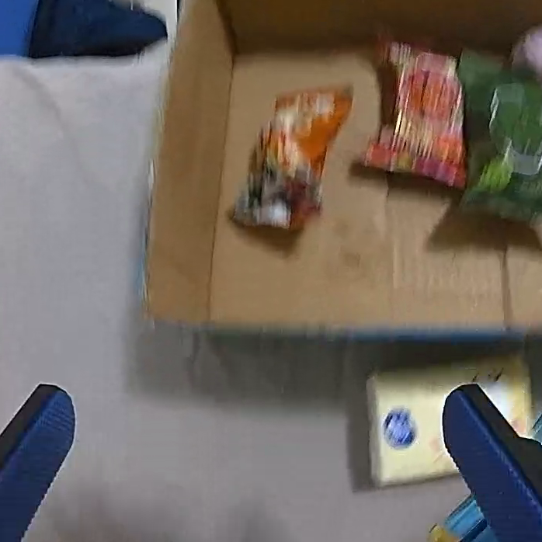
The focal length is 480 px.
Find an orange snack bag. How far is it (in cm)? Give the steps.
Position in the image: (292, 159)
Endpoints: (270, 228), (313, 90)
Size in the image = √((313 - 270)² + (228 - 90)²) = 145 px
Physical size ≈ 9.5 cm
Distance = focal length · physical size / size in the image = 480 · 9.5 / 145 = 31.4 cm
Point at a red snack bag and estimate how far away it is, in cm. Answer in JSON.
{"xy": [416, 112], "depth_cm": 30.3}
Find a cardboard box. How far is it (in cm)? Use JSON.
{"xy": [183, 159], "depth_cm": 26.6}
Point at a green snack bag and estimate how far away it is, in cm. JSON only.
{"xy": [513, 140], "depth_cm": 27.1}
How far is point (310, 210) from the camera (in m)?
0.299
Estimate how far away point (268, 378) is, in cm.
29.4
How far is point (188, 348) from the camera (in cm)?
30.7
